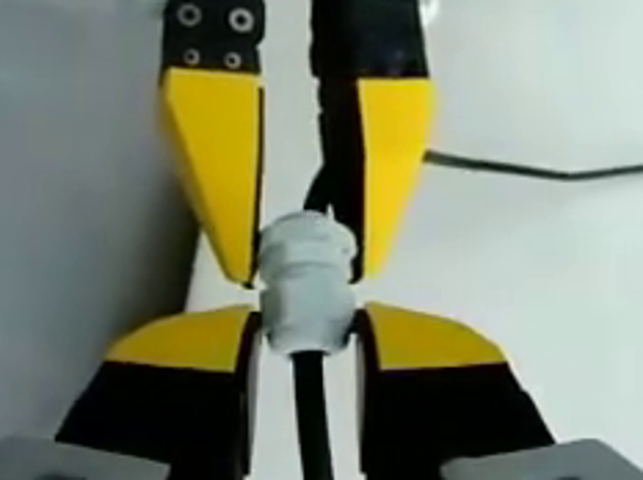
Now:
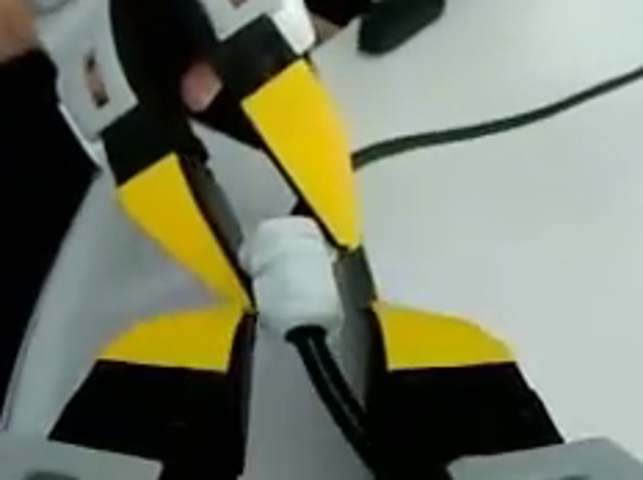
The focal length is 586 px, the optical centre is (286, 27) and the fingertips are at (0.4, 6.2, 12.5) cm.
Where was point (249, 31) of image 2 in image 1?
[394, 5]
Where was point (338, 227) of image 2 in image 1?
[373, 253]
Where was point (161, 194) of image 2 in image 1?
[216, 109]
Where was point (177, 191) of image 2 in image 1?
[244, 129]
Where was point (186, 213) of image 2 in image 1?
[239, 156]
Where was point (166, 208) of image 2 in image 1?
[215, 127]
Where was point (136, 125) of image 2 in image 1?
[222, 4]
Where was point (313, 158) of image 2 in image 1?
[391, 182]
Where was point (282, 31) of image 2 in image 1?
[423, 29]
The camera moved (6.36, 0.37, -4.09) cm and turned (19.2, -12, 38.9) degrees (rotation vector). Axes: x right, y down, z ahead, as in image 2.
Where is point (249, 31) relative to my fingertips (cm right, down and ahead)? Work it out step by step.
Same point in image 1: (394, 5)
Lens distortion: small
With the camera's turn undone = (394, 5) rotated by (-19.2, 12, -38.9) degrees = (549, 83)
Disparity in x = 549 − 249 = 300 px
Pixels from centre = 549 − 286 = 263 px
Depth = (focal length × move right − pixels from centre × move ahead) / disparity = (586 × 6.36 − 263 × (-4.09)) / 300 = (3726.96 − (-1075.67)) / 300 = 4802.63 / 300 = 16.0 cm
Right of the camera = (x − centre x) × depth / focal length = (249 − 286) × 16.0 / 586 = -1.0 cm
Down from the camera = (y − centre y) × depth / focal length = (31 − 27) × 16.0 / 586 = 0.1 cm
From the fingertips = (right, down, depth) − fingertips = (-1.0, 0.1, 16.0) − (0.4, 6.2, 12.5) = (-1.4, -6.1, 3.5) cm
Between the fingers? no
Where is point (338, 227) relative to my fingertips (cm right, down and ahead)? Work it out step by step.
Same point in image 1: (373, 253)
Lens distortion: significant, but it mostly cancels in the depth
With the camera's turn undone = (373, 253) rotated by (-19.2, 12, -38.9) degrees = (766, 345)
Disparity in x = 766 − 338 = 428 px
Pixels from centre = 766 − 286 = 480 px
Depth = (focal length × move right − pixels from centre × move ahead) / disparity = (586 × 6.36 − 480 × (-4.09)) / 428 = (3726.96 − (-1963.2)) / 428 = 5690.16 / 428 = 13.3 cm
Right of the camera ≈ 1.2 cm
Down from the camera ≈ 4.8 cm
From the fingertips = (right, down, depth) − fingertips = (1.2, 4.8, 13.3) − (0.4, 6.2, 12.5) = (0.8, -1.4, 0.8) cm
Between the fingers? maybe
